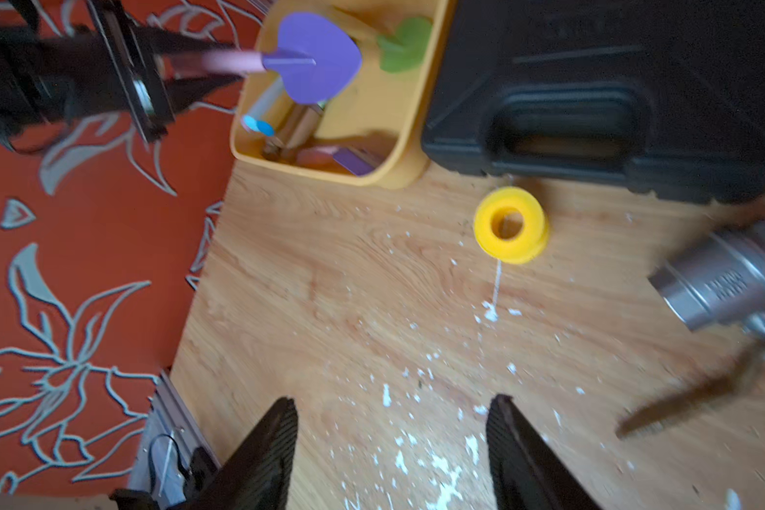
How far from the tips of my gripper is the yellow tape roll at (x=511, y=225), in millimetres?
about 235 millimetres

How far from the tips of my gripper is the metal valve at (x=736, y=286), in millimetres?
about 204 millimetres

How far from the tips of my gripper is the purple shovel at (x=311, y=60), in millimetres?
about 333 millimetres

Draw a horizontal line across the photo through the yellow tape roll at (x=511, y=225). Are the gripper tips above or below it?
below

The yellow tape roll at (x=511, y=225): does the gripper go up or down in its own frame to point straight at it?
down

